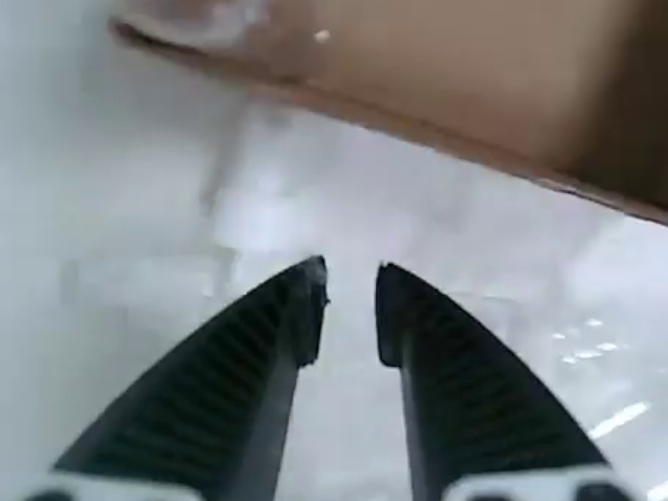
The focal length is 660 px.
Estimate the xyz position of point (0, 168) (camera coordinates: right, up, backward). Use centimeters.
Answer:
(-11.0, 2.7, -22.8)

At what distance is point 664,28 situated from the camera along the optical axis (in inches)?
7.23

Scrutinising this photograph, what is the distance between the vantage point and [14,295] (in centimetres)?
23.4

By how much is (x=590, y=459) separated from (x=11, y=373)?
210 mm

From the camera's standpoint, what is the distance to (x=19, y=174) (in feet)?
0.745

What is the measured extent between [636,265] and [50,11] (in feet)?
0.658

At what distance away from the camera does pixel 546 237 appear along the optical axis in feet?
0.658

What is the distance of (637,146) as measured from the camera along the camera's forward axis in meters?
0.190

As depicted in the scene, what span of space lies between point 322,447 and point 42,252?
0.373 feet

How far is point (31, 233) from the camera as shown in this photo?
230mm

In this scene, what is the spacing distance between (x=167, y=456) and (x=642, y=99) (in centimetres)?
16.5

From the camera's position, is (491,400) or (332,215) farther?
(332,215)

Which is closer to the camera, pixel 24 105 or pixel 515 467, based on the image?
pixel 515 467

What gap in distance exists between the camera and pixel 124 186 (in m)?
0.221

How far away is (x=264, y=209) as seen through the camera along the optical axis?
8.45 inches

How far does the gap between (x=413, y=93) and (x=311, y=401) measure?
0.105 metres

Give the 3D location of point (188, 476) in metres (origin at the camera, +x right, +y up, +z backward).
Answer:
(-0.018, -0.028, -0.086)

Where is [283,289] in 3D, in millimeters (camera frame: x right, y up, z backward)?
(-10, -7, -129)

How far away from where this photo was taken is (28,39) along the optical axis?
21.9 centimetres

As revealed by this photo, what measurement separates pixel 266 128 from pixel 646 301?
5.08 inches

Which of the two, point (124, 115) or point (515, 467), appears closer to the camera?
point (515, 467)
